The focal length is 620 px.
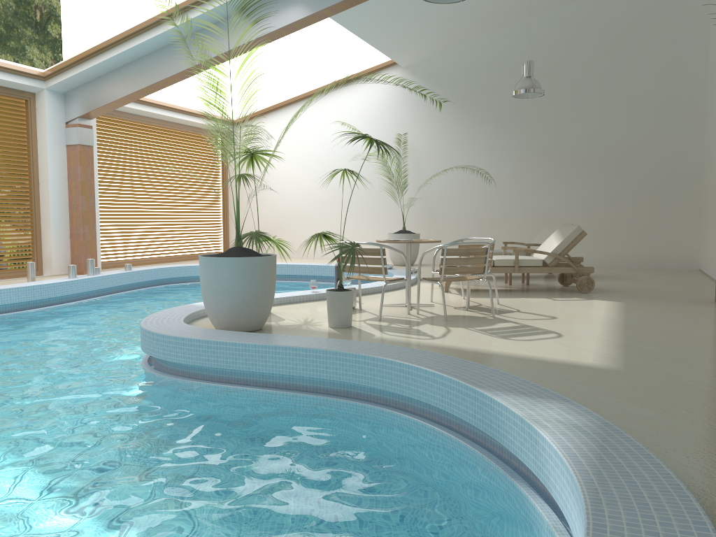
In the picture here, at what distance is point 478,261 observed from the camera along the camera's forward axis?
6.00 m

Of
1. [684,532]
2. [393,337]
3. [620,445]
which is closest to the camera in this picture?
[684,532]

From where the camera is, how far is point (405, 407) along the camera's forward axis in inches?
156

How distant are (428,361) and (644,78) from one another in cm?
985

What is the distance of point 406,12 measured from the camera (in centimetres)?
1037

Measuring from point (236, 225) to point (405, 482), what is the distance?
3059 mm

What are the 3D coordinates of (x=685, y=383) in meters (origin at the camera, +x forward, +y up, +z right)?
(3.61, -0.67, 1.91)

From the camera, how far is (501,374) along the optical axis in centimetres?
350

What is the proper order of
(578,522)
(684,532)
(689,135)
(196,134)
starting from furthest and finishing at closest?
(196,134) → (689,135) → (578,522) → (684,532)

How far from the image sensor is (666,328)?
540 cm

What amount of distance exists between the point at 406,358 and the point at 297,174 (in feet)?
36.0

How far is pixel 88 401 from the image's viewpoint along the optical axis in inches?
164

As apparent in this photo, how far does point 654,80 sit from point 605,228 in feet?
9.23

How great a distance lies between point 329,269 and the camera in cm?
1156

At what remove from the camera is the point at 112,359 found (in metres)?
5.37

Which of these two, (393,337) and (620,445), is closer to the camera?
(620,445)

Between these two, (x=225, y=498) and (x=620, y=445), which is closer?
(x=620, y=445)

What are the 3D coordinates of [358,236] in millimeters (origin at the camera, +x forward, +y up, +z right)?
(13896, 713, 8)

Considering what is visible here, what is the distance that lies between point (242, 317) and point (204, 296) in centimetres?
38

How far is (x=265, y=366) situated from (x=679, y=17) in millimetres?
10640

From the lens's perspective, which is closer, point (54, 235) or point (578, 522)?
point (578, 522)

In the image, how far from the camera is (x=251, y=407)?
401 cm

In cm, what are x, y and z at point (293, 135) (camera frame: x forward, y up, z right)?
(1435, 308, -150)
